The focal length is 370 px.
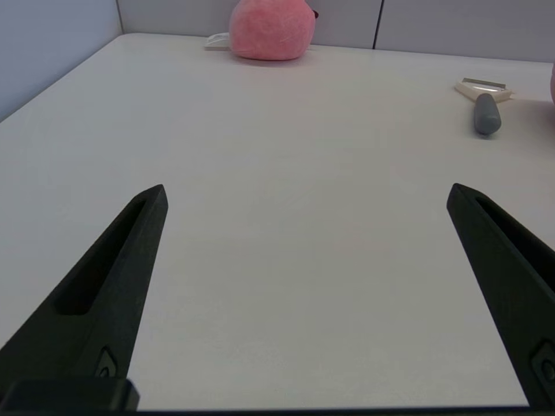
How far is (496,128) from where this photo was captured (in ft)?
1.247

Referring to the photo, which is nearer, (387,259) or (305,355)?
(305,355)

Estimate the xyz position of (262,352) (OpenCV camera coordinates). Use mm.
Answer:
(-8, 75, 193)

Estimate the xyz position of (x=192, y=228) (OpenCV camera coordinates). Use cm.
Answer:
(-6.0, 1.4, 26.3)

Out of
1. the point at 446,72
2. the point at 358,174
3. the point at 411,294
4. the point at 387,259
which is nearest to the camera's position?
the point at 411,294

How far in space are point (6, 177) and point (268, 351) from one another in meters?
0.259

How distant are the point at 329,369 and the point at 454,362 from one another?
0.218ft

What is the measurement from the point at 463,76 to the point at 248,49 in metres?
0.303

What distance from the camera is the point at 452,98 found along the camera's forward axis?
0.458 metres

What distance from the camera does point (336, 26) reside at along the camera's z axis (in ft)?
1.933

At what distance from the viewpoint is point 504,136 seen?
1.266 ft

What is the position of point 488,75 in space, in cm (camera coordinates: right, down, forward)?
(30.4, -19.0, 52.8)

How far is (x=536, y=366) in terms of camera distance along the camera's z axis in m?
0.078

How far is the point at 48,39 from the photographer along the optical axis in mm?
444

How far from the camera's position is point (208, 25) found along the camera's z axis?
599mm

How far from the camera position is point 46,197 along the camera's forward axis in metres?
0.284

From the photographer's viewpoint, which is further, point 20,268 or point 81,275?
point 20,268

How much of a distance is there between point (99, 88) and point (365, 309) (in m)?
0.395

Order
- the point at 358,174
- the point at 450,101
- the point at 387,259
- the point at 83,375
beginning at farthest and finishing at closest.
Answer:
the point at 450,101 → the point at 358,174 → the point at 387,259 → the point at 83,375

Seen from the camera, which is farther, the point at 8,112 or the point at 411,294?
the point at 8,112

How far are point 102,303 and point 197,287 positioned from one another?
5.96 inches

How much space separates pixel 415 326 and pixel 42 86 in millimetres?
474

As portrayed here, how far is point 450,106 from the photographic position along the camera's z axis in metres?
0.439
